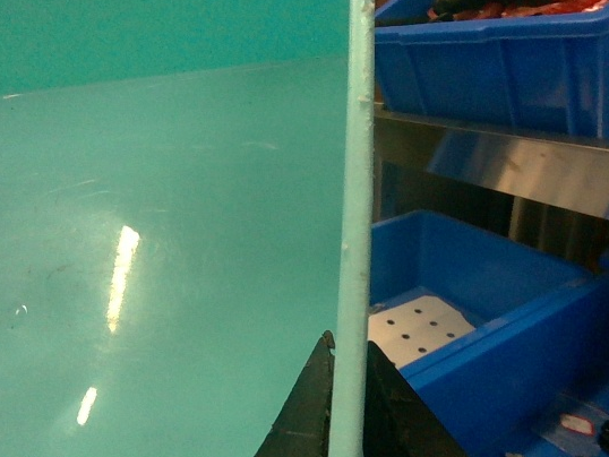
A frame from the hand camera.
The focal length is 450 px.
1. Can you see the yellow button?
No.
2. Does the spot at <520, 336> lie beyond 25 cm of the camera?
Yes.
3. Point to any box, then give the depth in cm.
<144, 250>, 18.1 cm
